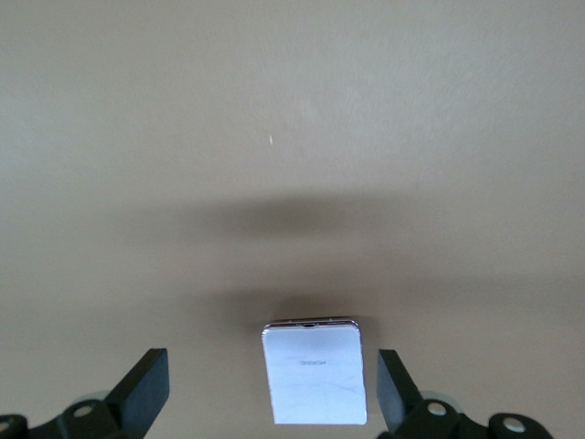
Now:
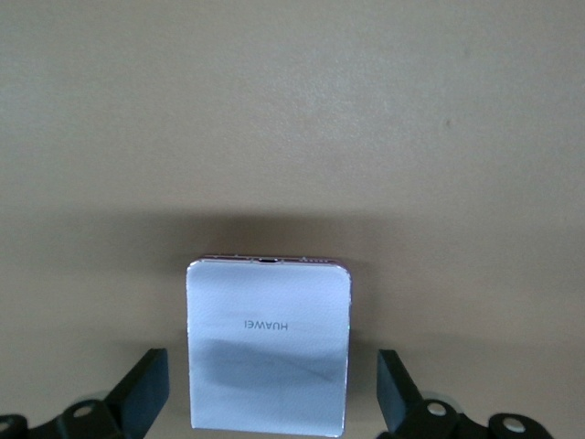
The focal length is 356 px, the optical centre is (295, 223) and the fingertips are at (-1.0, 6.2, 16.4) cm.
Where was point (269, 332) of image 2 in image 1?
[315, 366]
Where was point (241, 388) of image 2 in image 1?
[302, 399]
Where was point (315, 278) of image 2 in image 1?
[338, 334]
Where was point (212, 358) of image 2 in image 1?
[283, 383]
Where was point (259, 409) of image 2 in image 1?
[314, 411]
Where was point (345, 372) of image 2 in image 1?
[363, 385]
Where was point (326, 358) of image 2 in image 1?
[351, 378]
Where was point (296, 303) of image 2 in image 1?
[329, 348]
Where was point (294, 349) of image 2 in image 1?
[331, 375]
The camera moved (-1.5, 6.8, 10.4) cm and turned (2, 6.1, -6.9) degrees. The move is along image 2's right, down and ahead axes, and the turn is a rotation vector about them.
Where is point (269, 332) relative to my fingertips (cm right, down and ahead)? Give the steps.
Same point in image 1: (315, 366)
Lens distortion: small
Corrected for the turn = (315, 366) rotated by (-2, -6.1, 6.9) degrees = (259, 380)
Shift in y = 380 - 332 = 48 px
Pixels from centre = 380 - 223 = 157 px
Depth = (focal length × move down - pixels from centre × move ahead) / shift = (356 × 6.8 - 157 × 10.4) / 48 = (2420.8 - 1632.8) / 48 = 788 / 48 = 16.4 cm
Right of the camera = (x - centre x) × depth / focal length = (269 - 295) × 16.4 / 356 = -1.2 cm
Down from the camera = (y - centre y) × depth / focal length = (332 - 223) × 16.4 / 356 = 5.0 cm
From the fingertips = (right, down, depth) - fingertips = (-1.2, 5.0, 16.4) - (-1.0, 6.2, 16.4) = (-0.2, -1.2, 0.0) cm
Would the fingertips close on that exact spot? maybe
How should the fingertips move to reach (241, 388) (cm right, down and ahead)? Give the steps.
Same point in image 1: (302, 399)
Lens distortion: small, but the shift is too small to rely on once the turn is undone
Estimated depth ≈ 16.3 cm
Right of the camera = (x - centre x) × depth / focal length = (241 - 295) × 16.3 / 356 = -2.5 cm
Down from the camera = (y - centre y) × depth / focal length = (388 - 223) × 16.3 / 356 = 7.6 cm
From the fingertips = (right, down, depth) - fingertips = (-2.5, 7.6, 16.3) - (-1.0, 6.2, 16.4) = (-1.5, 1.4, -0.1) cm
Would the fingertips close on that exact spot? maybe
